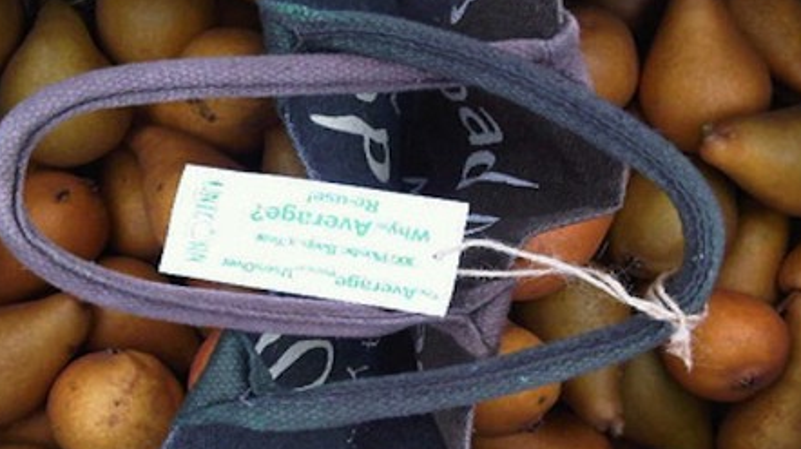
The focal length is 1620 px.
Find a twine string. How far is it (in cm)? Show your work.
Position in the image: (598, 281)
Endpoints: (441, 250), (698, 324)
Size in pixels = √((698 − 441)² + (324 − 250)²) = 267 px
Physical size ≈ 10.8 cm
Distance = focal length × physical size / size in pixels = 1620 × 10.8 / 267 = 65.5 cm
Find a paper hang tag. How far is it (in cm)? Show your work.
Position in the image: (316, 238)
Endpoints: (171, 219), (457, 259)
Size in pixels = √((457 − 171)² + (259 − 219)²) = 289 px
Physical size ≈ 12.3 cm
Distance = focal length × physical size / size in pixels = 1620 × 12.3 / 289 = 68.9 cm
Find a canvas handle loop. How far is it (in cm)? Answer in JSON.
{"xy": [321, 76], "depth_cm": 67.1}
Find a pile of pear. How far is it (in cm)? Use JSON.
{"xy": [102, 192], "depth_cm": 84.8}
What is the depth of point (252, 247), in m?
0.692
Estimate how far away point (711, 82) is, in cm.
81.5
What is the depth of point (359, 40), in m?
0.672
